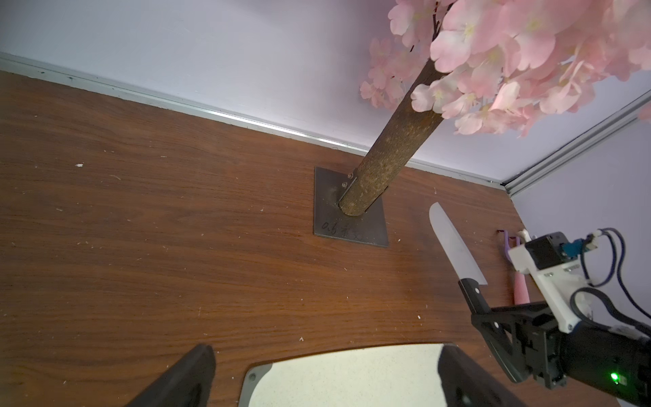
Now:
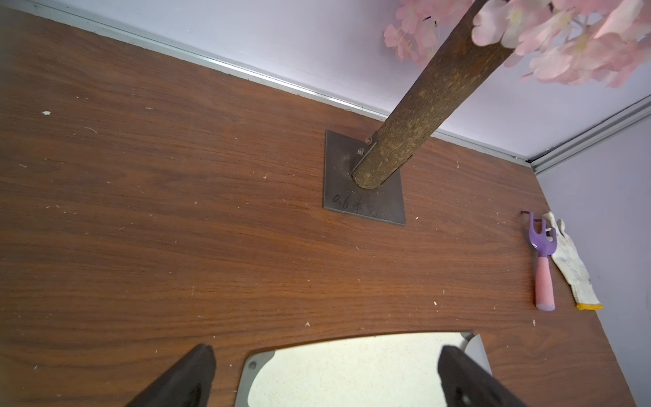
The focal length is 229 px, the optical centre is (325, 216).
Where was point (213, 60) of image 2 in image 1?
[217, 113]
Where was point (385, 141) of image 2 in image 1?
[363, 176]
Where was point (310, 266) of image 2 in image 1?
[303, 286]
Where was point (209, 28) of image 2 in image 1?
[215, 89]
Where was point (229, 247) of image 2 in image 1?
[231, 272]
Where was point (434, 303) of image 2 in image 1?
[418, 317]
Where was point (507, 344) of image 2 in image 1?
[489, 354]
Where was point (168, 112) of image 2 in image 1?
[179, 159]
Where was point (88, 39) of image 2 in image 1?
[115, 103]
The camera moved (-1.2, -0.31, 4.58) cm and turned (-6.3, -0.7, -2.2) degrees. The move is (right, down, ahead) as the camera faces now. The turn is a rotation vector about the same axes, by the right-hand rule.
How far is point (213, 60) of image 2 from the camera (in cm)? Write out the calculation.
Same point in image 1: (217, 113)
Lens distortion: small, but non-square pixels can throw off triangulation
Estimated depth ≈ 36.8 cm
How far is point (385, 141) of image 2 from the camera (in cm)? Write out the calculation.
Same point in image 1: (363, 176)
Lens distortion: small
Corrected for the turn = (363, 176) rotated by (6.3, 0.7, 2.2) degrees = (369, 151)
Disparity in x = 369 - 385 = -16 px
Pixels from centre = 369 - 325 = 44 px
Depth = (focal length * move right - pixels from centre * move ahead) / disparity = (229 * (-1.2) - 44 * 4.58) / (-16) = (-274.8 - 201.52) / (-16) = -476.32 / (-16) = 29.8 cm
